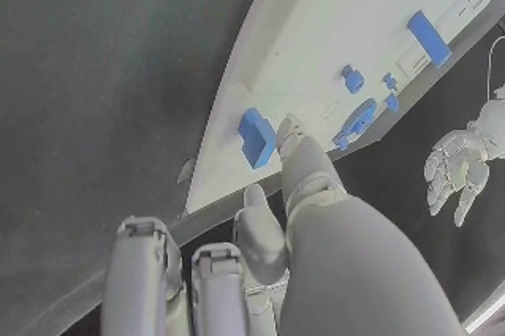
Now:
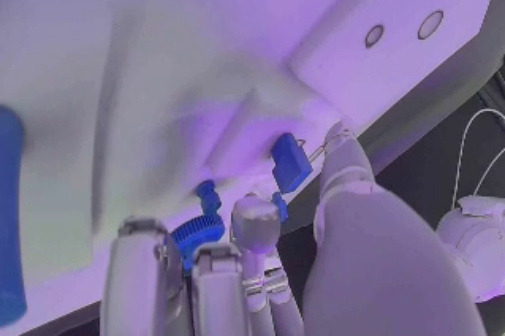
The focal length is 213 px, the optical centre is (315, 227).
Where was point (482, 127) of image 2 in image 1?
[501, 52]
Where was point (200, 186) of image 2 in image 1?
[386, 74]
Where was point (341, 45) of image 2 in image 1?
[451, 17]
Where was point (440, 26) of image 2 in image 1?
[480, 2]
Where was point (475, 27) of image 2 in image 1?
out of view
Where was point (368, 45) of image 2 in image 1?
[457, 16]
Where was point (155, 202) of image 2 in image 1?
[374, 77]
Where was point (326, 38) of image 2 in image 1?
[449, 16]
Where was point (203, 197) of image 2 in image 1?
[388, 80]
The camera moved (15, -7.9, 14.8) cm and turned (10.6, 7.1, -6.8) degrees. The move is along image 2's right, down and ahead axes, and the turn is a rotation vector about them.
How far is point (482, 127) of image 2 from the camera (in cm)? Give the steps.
In image 1: (501, 52)
Lens distortion: too large to triangulate
Depth by eye ≈ 51.1 cm
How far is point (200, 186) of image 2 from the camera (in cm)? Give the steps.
In image 1: (386, 74)
Lens distortion: too large to triangulate
Depth by eye ≈ 12.7 cm
